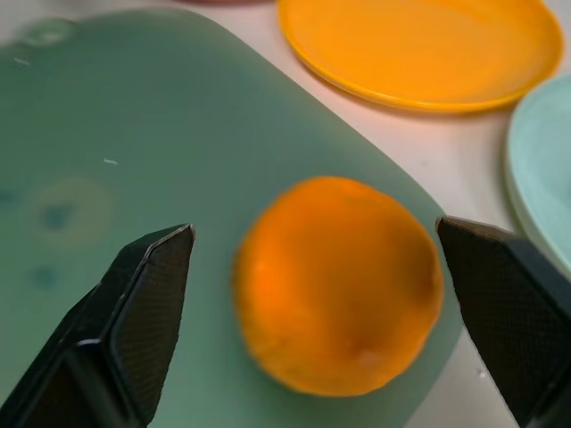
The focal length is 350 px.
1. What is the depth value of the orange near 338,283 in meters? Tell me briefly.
0.103 metres.
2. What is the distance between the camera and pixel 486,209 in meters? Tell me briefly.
Around 0.184 metres.
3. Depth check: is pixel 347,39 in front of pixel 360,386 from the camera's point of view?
Nope.
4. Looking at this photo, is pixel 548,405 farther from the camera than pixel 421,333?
Nope.
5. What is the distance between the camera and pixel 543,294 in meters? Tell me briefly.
About 0.062 metres.
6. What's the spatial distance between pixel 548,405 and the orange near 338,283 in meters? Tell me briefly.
0.053 metres or so.
